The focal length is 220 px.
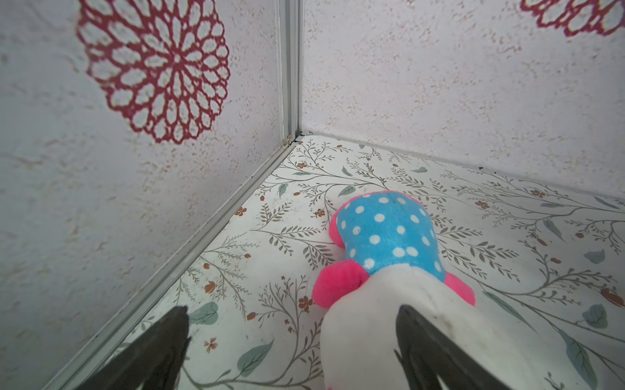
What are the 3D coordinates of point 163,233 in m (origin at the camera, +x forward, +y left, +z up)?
(0.279, 0.170, -0.048)

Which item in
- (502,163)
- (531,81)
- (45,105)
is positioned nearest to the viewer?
(45,105)

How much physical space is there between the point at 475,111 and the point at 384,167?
179 millimetres

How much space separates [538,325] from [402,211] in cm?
14.7

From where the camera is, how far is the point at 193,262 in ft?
0.799

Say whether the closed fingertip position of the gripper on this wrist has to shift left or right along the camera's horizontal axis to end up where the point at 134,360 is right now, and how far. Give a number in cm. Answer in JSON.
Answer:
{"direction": "left", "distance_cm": 4.5}

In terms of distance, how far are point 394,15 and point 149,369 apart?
0.466 metres

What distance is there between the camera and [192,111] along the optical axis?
27.2 centimetres

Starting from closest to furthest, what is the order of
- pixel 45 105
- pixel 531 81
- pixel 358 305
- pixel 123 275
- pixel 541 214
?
1. pixel 358 305
2. pixel 45 105
3. pixel 123 275
4. pixel 541 214
5. pixel 531 81

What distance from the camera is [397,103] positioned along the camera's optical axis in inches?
16.21

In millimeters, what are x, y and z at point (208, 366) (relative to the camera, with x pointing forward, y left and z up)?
(85, 35, -64)

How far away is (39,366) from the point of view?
19.7 centimetres

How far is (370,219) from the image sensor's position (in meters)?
0.189

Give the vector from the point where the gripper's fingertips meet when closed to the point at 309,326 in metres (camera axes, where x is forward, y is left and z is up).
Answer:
(0.094, -0.010, -0.059)

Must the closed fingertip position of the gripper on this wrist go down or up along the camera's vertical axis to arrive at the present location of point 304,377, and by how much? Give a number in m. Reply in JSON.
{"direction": "down", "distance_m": 0.080}

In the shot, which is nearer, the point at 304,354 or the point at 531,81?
the point at 304,354

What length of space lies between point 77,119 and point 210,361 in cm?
21.1

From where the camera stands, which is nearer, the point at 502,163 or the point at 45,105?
the point at 45,105

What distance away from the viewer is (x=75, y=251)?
0.204m

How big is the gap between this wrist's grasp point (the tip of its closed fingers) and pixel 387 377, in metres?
0.057

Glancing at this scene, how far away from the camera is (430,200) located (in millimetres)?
296

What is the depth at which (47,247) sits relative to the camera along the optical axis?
7.35 inches

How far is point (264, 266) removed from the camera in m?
0.234

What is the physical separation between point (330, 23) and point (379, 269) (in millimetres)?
412

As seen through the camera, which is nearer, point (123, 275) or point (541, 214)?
point (123, 275)

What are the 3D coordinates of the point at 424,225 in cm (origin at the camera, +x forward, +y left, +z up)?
(18.2, -10.6, -2.6)

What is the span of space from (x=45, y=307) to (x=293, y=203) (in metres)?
0.259
